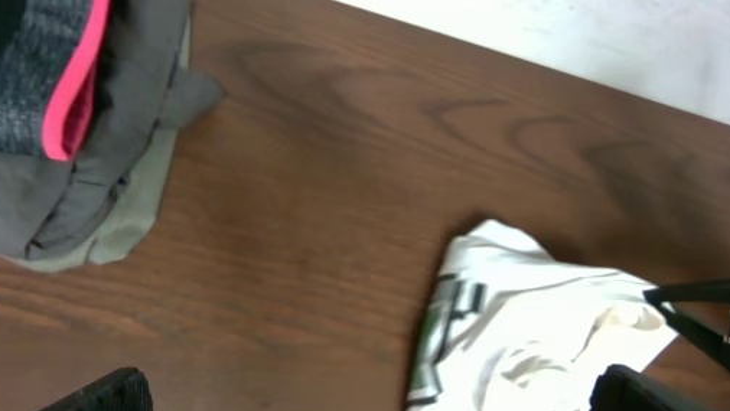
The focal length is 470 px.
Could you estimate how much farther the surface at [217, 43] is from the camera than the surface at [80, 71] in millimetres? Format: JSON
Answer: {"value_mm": 140}
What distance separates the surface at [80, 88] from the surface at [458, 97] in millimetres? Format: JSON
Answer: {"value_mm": 344}
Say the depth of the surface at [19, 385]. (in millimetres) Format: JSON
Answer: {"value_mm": 303}
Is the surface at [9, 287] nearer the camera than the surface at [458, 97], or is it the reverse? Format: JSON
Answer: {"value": "surface at [9, 287]"}
